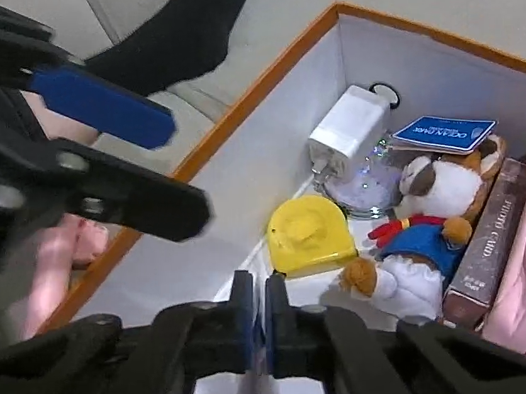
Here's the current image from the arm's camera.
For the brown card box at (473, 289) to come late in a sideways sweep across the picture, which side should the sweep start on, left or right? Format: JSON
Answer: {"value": "left"}
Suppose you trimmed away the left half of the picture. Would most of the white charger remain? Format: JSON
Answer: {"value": "yes"}
